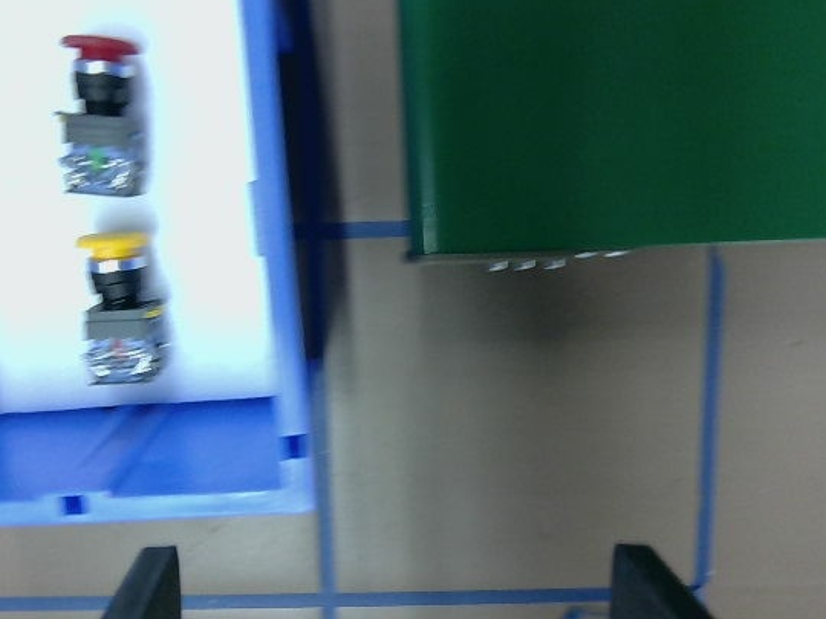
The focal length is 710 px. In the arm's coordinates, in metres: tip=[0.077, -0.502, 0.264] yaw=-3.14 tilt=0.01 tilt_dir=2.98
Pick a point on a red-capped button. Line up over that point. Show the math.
Red-capped button: at (95, 49)
Where the gripper would land: (365, 349)
Gap right in the picture ≈ -0.130 m
Gap up in the picture ≈ 0.161 m
Picture right, in the arm's axes = (cos(yaw), sin(yaw)) = (cos(-3.14), sin(-3.14)) = (-1.000, -0.002)
Picture up, in the arm's axes = (-sin(yaw), cos(yaw)) = (0.002, -1.000)
Move = gap right × picture right + gap up × picture up = -0.130 × (-1.000, -0.002) + 0.161 × (0.002, -1.000) = (0.130, -0.161) m
Target = tip + move = (0.077, -0.502) + (0.130, -0.161) = (0.207, -0.663) m
Distance to move = √(0.130² + (-0.161)²) = 0.207 m
Lined up already (within 0.02 m)? 0.207 ≥ 0.02, so no
